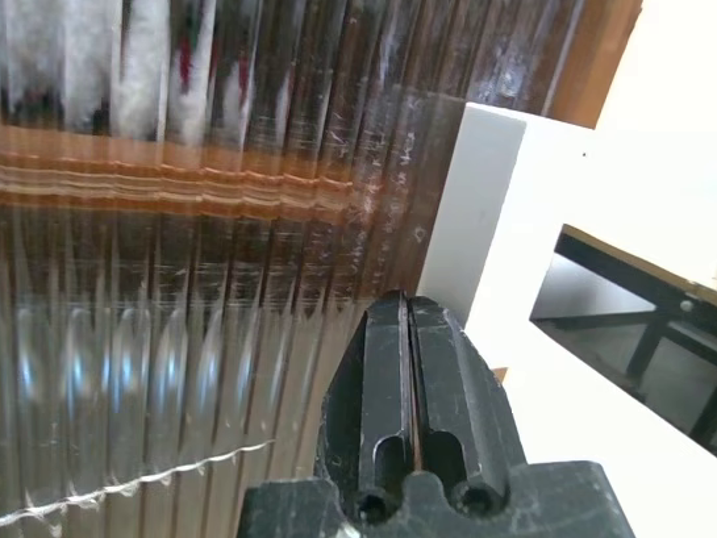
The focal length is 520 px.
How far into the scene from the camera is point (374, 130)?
0.369 ft

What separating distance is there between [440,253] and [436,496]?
0.067 metres

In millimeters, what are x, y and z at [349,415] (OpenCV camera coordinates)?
(-1, 21, 76)

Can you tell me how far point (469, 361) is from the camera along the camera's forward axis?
85mm

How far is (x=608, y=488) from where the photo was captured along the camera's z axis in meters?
0.062

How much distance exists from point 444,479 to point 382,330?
1.09 inches

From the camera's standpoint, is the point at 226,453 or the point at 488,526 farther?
the point at 226,453

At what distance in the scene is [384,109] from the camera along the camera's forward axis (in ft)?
0.359

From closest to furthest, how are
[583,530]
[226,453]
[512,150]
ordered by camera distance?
[583,530] < [512,150] < [226,453]

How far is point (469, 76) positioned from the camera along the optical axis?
11.3cm

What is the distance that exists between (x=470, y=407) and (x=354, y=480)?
0.063 feet

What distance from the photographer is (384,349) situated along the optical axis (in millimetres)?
85

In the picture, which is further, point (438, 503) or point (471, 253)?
point (471, 253)

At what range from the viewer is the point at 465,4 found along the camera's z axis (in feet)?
0.347

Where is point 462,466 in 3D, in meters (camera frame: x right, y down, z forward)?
(0.013, 0.025, 0.065)

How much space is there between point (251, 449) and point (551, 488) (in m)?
0.107

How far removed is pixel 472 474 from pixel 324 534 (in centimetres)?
2.0

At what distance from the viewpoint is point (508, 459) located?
6.8 cm

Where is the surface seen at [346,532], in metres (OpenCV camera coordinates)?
(-0.001, 0.029, 0.056)

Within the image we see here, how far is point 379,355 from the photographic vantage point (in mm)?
83

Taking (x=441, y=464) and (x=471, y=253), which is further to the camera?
(x=471, y=253)

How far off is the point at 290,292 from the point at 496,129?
0.061 metres

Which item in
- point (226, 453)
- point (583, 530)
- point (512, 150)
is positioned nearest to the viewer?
point (583, 530)
